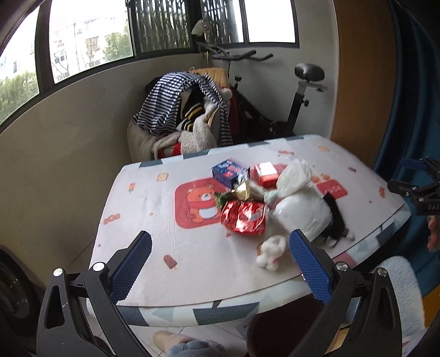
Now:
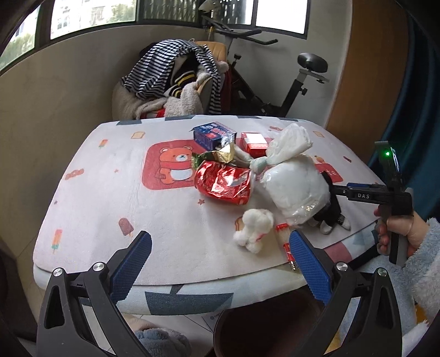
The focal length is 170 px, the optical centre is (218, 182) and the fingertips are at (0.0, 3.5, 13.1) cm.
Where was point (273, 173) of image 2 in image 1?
[282, 207]
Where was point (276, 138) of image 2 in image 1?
[283, 173]
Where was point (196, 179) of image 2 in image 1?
[222, 218]
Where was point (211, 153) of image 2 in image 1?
[231, 193]
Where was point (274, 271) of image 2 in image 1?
[290, 282]
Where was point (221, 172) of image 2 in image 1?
[241, 208]
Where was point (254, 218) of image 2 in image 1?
[269, 249]
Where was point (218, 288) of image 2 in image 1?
[247, 299]
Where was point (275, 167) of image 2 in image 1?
[283, 200]
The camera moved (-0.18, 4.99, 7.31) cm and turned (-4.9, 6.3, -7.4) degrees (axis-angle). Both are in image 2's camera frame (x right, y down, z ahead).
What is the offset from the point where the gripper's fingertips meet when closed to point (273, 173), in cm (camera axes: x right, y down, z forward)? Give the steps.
In image 1: (282, 207)
Lens distortion: too large to triangulate
Depth by eye ~ 26.5 cm
Right of the camera ~ 8.9 cm
Down from the camera ~ -1.5 cm
From the fingertips = (right, down, depth) - fingertips = (8.9, -1.5, 26.5) - (0.0, 3.5, 13.1) = (8.9, -5.0, 13.4) cm
Would closing now pinch that exact spot? no
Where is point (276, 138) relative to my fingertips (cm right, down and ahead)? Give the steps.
In image 1: (283, 173)
Lens distortion: too large to triangulate
Depth by eye ~ 29.9 cm
Right of the camera ~ 10.9 cm
Down from the camera ~ -8.3 cm
From the fingertips = (right, down, depth) - fingertips = (10.9, -8.3, 29.9) - (0.0, 3.5, 13.1) = (10.9, -11.8, 16.8) cm
Would closing now pinch that exact spot? no
